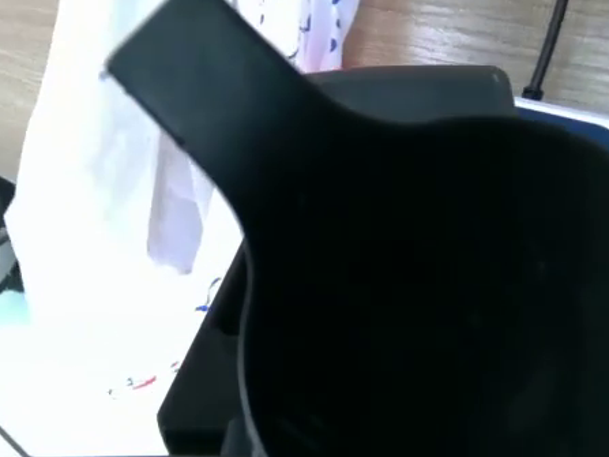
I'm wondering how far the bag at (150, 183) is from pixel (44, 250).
8.7 cm
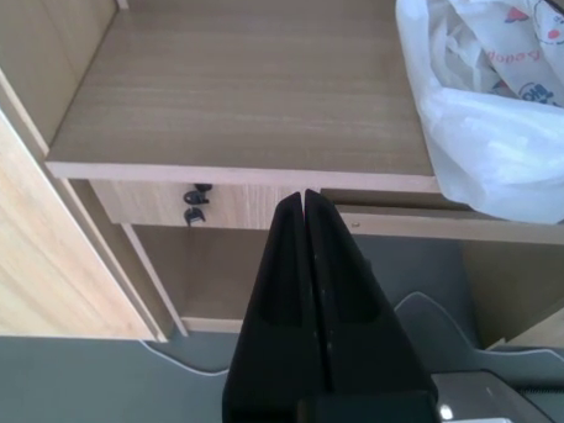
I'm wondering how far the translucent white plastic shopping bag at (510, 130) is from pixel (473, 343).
87.7 cm
